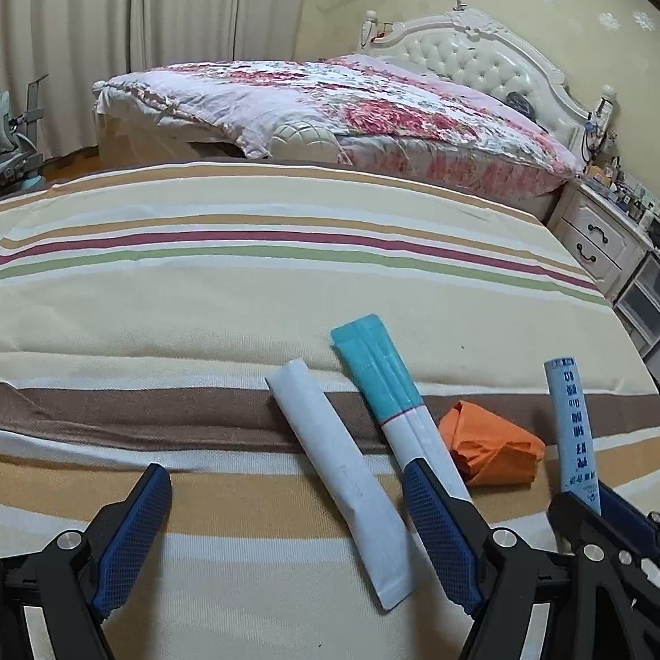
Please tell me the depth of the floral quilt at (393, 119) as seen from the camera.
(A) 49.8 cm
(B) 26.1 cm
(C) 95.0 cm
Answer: A
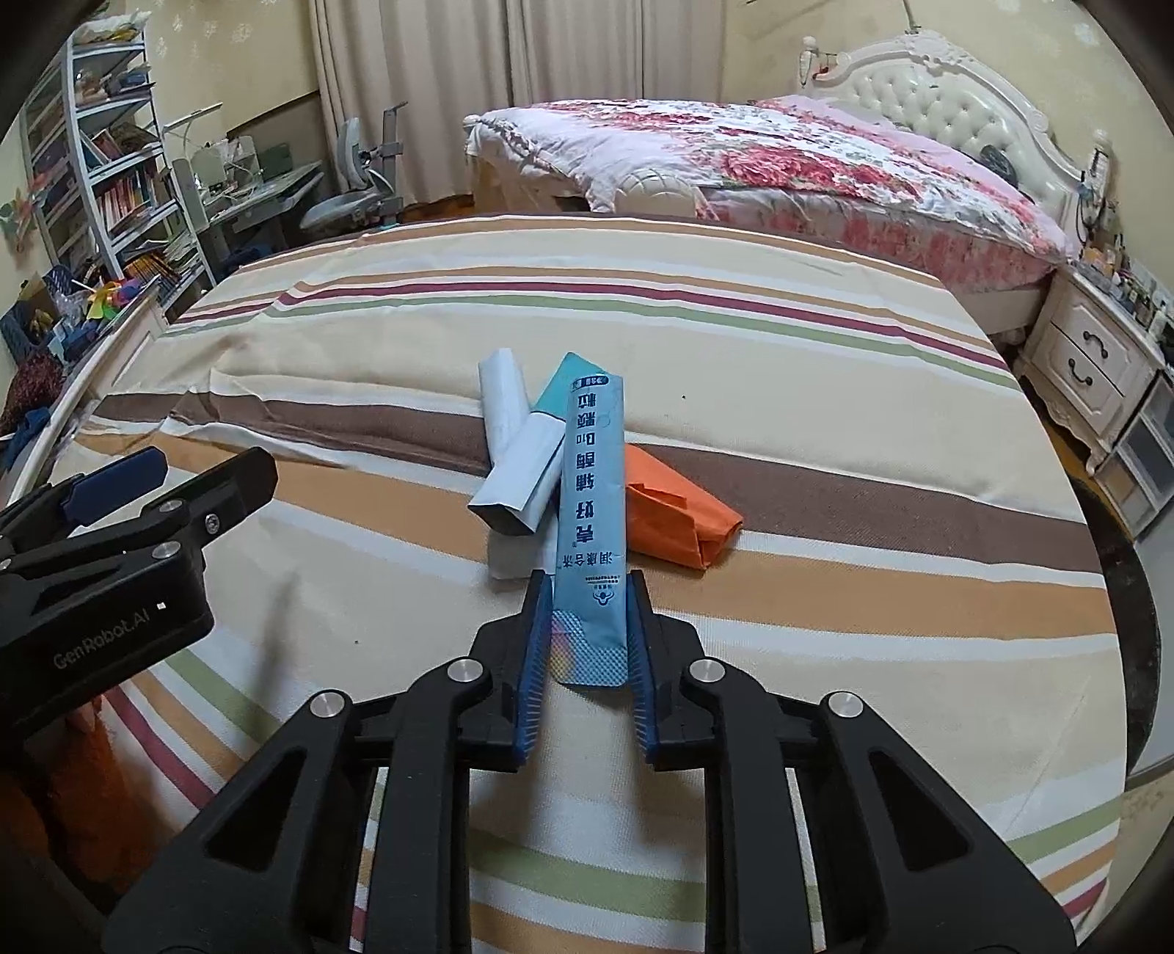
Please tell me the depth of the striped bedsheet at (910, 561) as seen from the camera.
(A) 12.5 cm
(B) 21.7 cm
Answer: A
